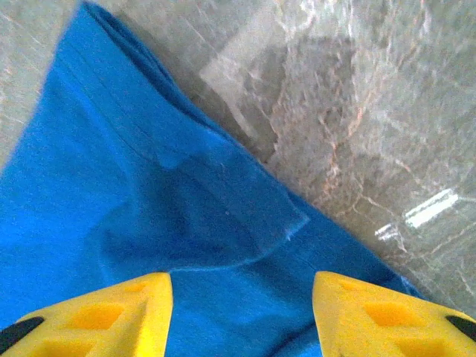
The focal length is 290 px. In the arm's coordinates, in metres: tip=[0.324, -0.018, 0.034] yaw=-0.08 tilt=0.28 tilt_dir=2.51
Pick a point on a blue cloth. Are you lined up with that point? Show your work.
Blue cloth: pixel (124, 185)
Spot straight below the gripper: (248, 267)
Gap right in the picture ~ -0.042 m
Gap up in the picture ~ 0.029 m
Picture right, in the arm's axes = (cos(yaw), sin(yaw)) = (cos(-0.08), sin(-0.08)) = (0.997, -0.080)
Picture up, in the arm's axes = (-sin(yaw), cos(yaw)) = (0.080, 0.997)
Move = gap right * picture right + gap up * picture up = -0.042 * (0.997, -0.080) + 0.029 * (0.080, 0.997) = (-0.040, 0.032) m
Target = tip + move = (0.324, -0.018) + (-0.040, 0.032) = (0.284, 0.014) m
Length of the move = sqrt((-0.040)**2 + 0.032**2) = 0.051 m
Lined up (within 0.02 m)? 0.051 >= 0.02, so no
